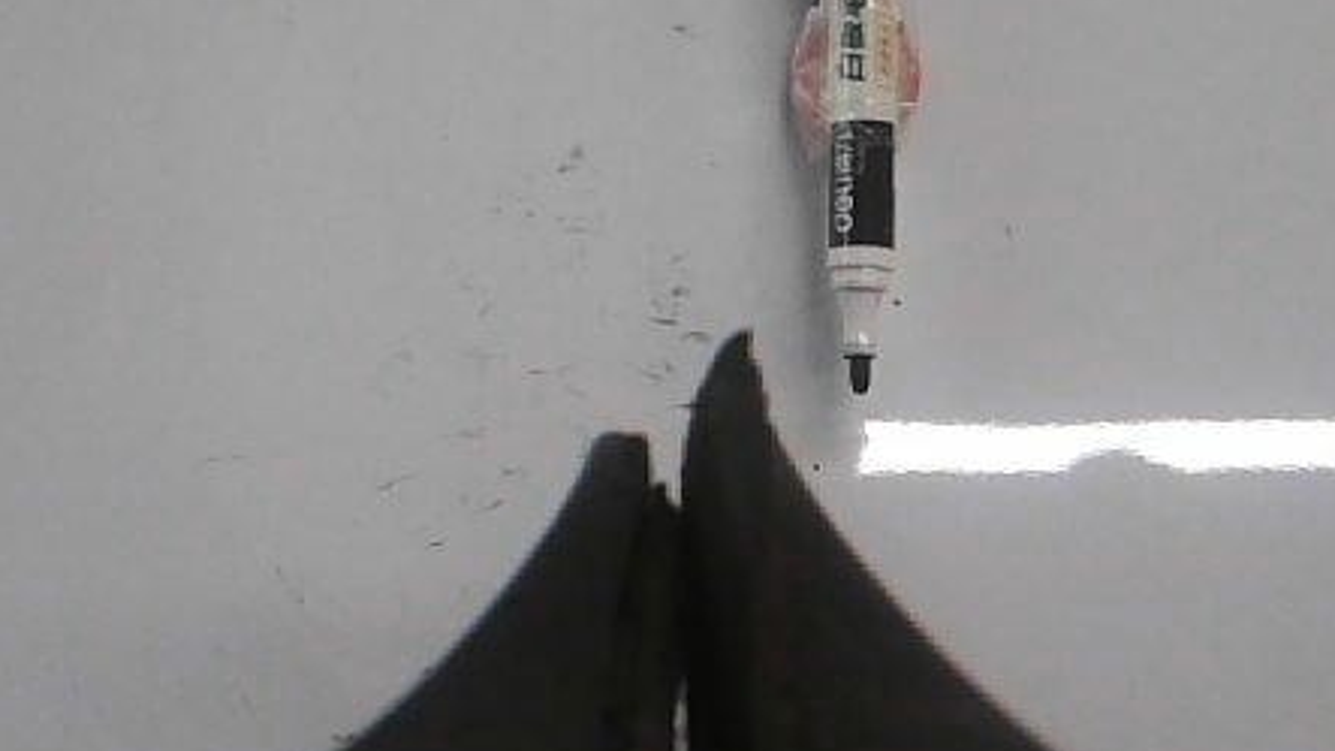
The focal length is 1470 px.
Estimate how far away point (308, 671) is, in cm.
32.2
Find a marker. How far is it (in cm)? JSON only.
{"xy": [866, 85], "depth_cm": 31.8}
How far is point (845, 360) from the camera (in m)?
0.33
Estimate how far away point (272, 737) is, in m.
0.32
